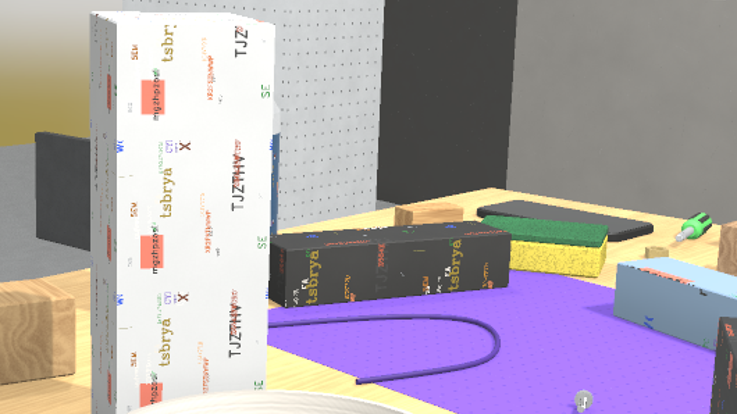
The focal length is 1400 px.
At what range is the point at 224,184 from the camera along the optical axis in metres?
0.599

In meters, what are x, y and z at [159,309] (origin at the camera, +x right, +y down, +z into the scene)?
(-0.090, 0.044, 0.600)

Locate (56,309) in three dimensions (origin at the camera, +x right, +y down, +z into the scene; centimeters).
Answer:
(-16.8, 5.5, 74.8)

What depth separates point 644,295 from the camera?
0.908 meters

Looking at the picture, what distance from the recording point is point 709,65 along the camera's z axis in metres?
1.301

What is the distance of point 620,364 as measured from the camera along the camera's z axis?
82.6 centimetres

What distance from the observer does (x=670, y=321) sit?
35.05 inches

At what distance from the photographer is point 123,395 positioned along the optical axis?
0.602 metres

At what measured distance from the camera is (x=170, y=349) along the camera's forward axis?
605mm

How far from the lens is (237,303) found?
2.004ft
